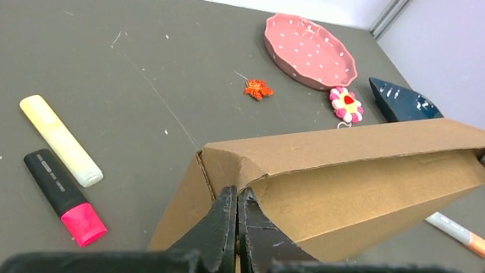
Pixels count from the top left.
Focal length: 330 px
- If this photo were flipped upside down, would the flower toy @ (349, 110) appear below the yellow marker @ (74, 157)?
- Yes
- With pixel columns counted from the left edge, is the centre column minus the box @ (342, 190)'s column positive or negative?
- Negative
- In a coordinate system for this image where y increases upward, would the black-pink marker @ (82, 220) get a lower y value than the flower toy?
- Yes
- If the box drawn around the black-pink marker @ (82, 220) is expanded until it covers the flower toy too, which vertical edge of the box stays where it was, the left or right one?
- Left
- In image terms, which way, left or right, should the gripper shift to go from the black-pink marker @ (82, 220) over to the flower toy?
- Right
